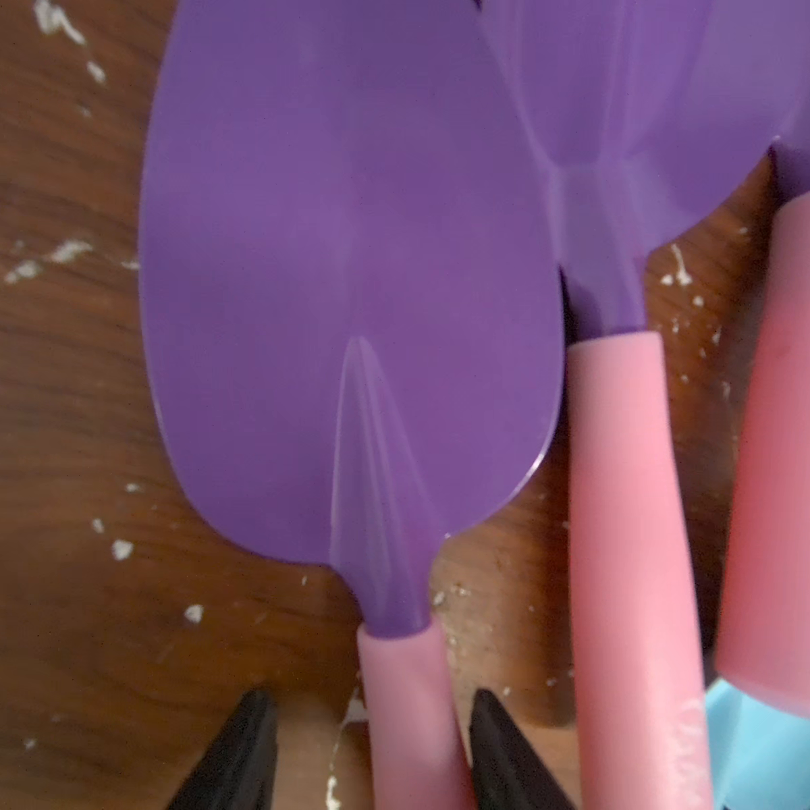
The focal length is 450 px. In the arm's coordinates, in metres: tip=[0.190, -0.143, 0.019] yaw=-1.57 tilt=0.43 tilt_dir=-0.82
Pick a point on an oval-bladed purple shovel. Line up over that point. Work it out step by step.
Oval-bladed purple shovel: at (347, 281)
Where the gripper would land: (364, 692)
Error right in the image ≈ -0.002 m
Error up in the image ≈ 0.078 m
Image right, in the arm's axes = (cos(yaw), sin(yaw)) = (cos(-1.57), sin(-1.57)) = (0.001, -1.000)
Image up, in the arm's axes = (-sin(yaw), cos(yaw)) = (1.000, 0.001)
Move = error right × image right + error up × image up = -0.002 × (0.001, -1.000) + 0.078 × (1.000, 0.001) = (0.078, 0.002) m
New position = tip + move = (0.190, -0.143) + (0.078, 0.002) = (0.268, -0.141) m
Distance to move = √(0.078² + 0.002²) = 0.078 m
Lined up before the move (within 0.02 m)? 0.078 ≥ 0.02, so no
